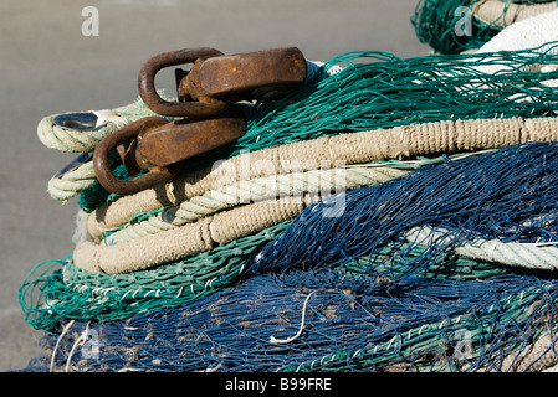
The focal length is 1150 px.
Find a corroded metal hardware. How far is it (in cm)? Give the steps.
Pixel: (221, 78)
Edge pixels: (139, 89), (306, 67)
Size in the image = sqrt((306 - 139)**2 + (89 - 67)**2) = 168 px
Physical size ~ 25.8 cm
Depth = focal length * physical size / size in the image = 1150 * 25.8 / 168 = 176.6 cm
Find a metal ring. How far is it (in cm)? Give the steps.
Pixel: (177, 106)
Edge pixels: (143, 65), (223, 111)
Size in the image = sqrt((223 - 143)**2 + (111 - 65)**2) = 92 px
Physical size ~ 14.1 cm
Depth = focal length * physical size / size in the image = 1150 * 14.1 / 92 = 176.2 cm
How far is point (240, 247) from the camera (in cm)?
186.5
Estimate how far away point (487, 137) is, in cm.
177.2
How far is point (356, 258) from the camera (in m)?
1.822
